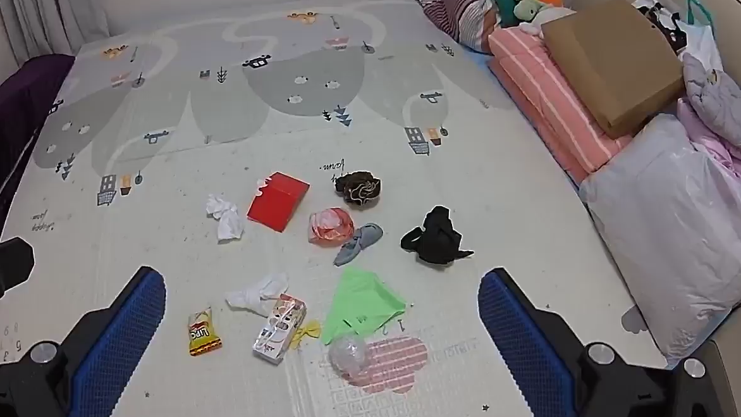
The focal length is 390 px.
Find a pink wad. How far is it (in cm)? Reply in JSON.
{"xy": [330, 226], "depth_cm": 78.4}
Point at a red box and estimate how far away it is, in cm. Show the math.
Location: (279, 200)
Opposite edges: (266, 226), (288, 175)
Span in pixels = √((288 - 266)² + (226 - 175)²) = 56 px
Real span ≈ 12.8 cm
Distance from the camera = focal length · real span / span in pixels = 390 · 12.8 / 56 = 89.1 cm
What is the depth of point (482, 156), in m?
0.97
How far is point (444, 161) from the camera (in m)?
0.96
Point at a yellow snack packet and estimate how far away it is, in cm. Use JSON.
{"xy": [204, 333], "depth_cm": 65.8}
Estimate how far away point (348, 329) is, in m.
0.68
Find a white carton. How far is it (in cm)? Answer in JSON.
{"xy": [280, 328], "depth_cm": 64.8}
